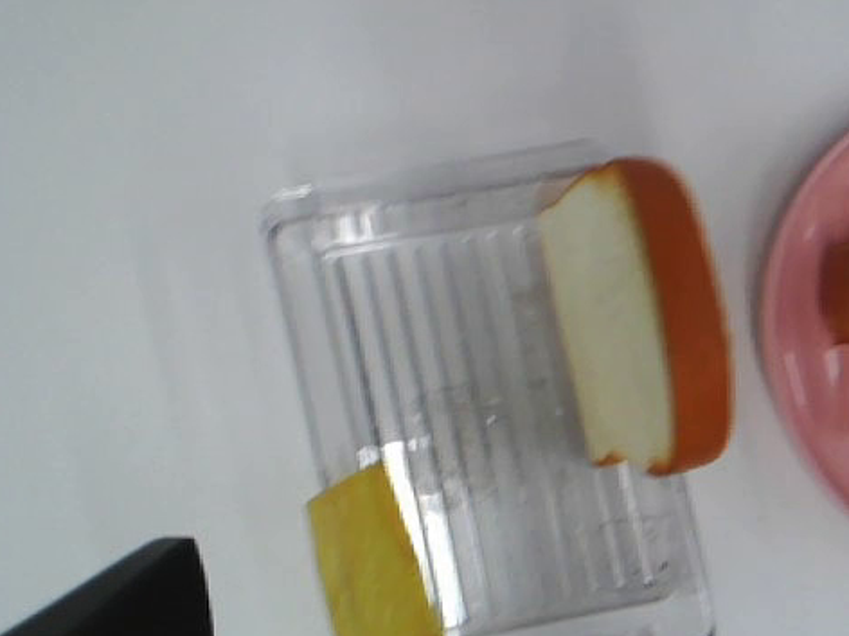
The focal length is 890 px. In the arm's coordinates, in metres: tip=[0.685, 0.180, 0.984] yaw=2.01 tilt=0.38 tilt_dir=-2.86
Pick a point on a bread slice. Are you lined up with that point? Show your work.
Bread slice: pixel (625, 248)
Where the gripper would land: (503, 441)
Offset right in the picture ≈ 0.030 m
Offset up in the picture ≈ 0.064 m
Picture right, in the arm's axes = (cos(yaw), sin(yaw)) = (cos(2.01), sin(2.01)) = (-0.425, 0.905)
Picture up, in the arm's axes = (-sin(yaw), cos(yaw)) = (-0.905, -0.425)
Move = offset right · picture right + offset up · picture up = 0.030 · (-0.425, 0.905) + 0.064 · (-0.905, -0.425) = (-0.071, 0.000) m
Goal = tip + move = (0.685, 0.180) + (-0.071, 0.000) = (0.614, 0.180) m
Length of the move = √((-0.071)² + 0.000²) = 0.071 m
Lined up (within 0.02 m)? 0.071 ≥ 0.02, so no
